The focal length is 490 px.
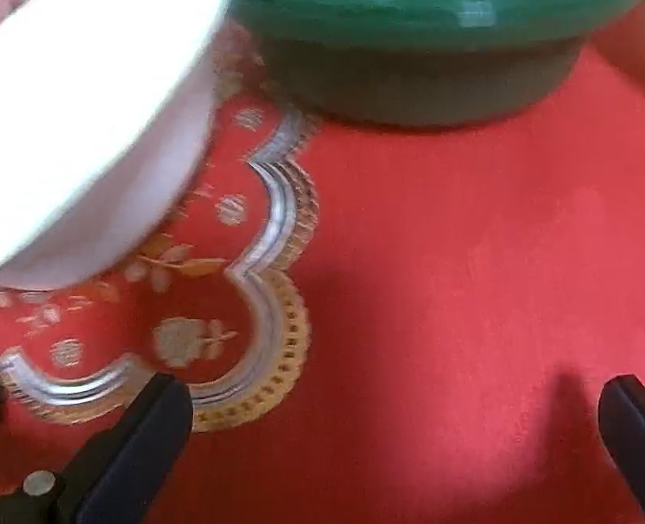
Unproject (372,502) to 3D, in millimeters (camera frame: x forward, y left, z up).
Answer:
(129, -12, -70)

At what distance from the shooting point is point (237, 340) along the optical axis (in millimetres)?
160

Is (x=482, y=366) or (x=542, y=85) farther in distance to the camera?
(x=542, y=85)

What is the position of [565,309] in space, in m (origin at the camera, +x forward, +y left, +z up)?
(0.148, -0.080, -0.017)

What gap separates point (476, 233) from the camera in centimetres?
16.7

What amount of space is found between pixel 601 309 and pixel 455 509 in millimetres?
82

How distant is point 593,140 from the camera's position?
180 millimetres

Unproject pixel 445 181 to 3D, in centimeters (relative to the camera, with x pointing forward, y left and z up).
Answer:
(17.9, -4.6, 3.0)

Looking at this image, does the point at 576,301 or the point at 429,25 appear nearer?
the point at 429,25

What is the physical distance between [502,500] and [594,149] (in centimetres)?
14.4

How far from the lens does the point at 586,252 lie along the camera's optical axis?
0.156m

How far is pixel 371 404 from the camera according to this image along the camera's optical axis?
0.144 meters

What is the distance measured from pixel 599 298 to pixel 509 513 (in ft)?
0.258

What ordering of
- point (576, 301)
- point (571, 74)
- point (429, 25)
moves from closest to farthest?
point (429, 25) → point (576, 301) → point (571, 74)

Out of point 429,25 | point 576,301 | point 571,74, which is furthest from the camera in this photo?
point 571,74

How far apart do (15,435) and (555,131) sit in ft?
0.825

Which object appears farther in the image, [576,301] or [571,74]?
[571,74]

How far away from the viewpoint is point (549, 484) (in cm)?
12.2

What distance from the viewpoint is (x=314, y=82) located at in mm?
178

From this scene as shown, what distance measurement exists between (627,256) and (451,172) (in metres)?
0.075

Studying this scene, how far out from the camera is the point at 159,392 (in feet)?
0.341

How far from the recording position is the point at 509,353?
0.144 meters
